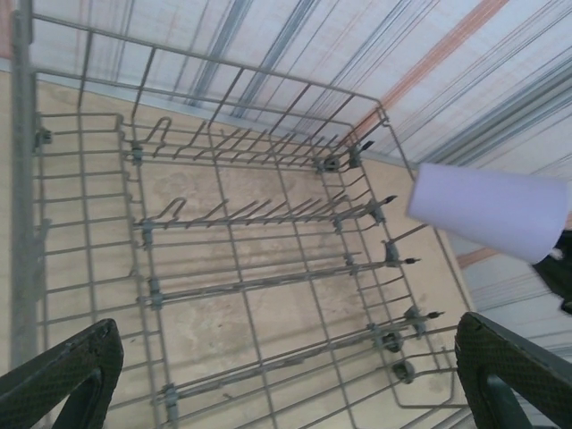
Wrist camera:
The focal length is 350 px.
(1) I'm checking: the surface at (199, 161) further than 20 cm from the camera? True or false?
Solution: True.
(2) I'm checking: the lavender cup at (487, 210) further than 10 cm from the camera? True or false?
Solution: True.
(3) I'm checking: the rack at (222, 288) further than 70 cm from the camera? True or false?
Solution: False.
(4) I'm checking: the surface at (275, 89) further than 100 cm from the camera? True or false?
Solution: False.
